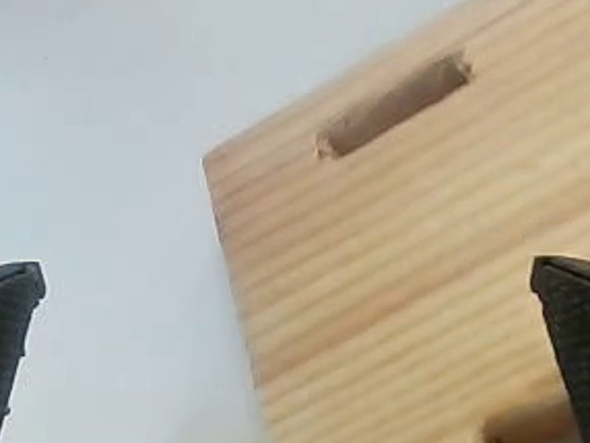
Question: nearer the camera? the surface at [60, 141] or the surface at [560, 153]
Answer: surface at [560, 153]

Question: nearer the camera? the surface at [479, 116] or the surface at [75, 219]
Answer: surface at [479, 116]

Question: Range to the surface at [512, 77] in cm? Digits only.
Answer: 13.7

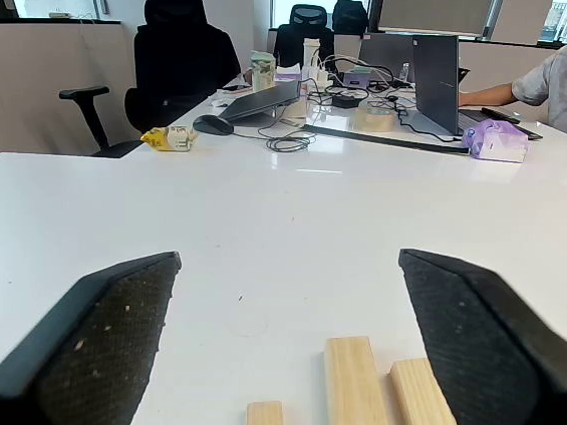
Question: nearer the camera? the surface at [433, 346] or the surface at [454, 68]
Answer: surface at [433, 346]

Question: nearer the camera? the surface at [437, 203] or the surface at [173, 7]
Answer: surface at [437, 203]

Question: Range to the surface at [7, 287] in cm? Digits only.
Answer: 27.8

